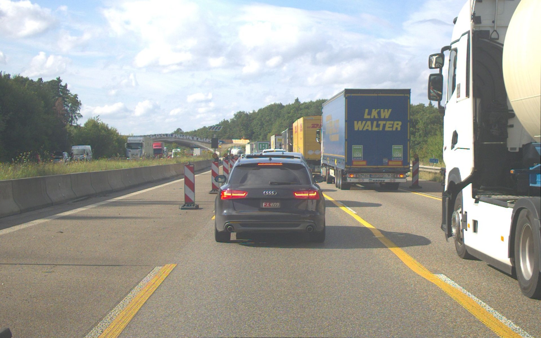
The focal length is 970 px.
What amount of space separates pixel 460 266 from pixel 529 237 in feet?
8.91

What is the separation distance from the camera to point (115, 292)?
1048 centimetres

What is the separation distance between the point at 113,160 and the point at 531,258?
35.7m

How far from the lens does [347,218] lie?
22.4 meters

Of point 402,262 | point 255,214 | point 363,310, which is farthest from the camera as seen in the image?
point 255,214

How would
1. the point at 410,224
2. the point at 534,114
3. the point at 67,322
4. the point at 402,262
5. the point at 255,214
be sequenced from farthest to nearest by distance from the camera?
the point at 410,224 → the point at 255,214 → the point at 402,262 → the point at 534,114 → the point at 67,322

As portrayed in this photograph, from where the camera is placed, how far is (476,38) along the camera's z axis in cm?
1312

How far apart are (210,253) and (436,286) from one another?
16.1 feet

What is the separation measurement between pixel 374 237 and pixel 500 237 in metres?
6.01

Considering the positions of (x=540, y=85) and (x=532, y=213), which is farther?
(x=532, y=213)

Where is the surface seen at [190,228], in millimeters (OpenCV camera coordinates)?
(-1563, 1247, 19250)

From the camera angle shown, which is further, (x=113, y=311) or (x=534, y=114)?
(x=534, y=114)

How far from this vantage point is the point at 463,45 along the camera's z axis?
568 inches

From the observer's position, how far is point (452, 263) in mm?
13515

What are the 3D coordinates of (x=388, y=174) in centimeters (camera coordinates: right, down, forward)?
(469, 36, 3791)

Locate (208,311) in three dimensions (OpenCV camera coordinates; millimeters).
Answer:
(-580, 1398, 9322)

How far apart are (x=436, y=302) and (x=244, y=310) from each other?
6.71 feet

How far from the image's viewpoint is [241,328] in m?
8.39

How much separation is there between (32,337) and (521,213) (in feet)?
18.3

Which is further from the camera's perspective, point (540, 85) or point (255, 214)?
point (255, 214)

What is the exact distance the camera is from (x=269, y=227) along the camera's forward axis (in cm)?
1519

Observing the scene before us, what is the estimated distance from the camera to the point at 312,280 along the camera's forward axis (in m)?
11.6

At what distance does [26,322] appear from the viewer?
735cm
